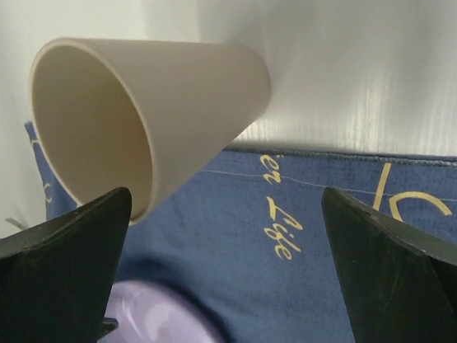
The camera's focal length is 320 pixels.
Prompt: Is the gap between the fingertips and the blue cloth placemat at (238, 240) smaller than 0.068m?
Response: No

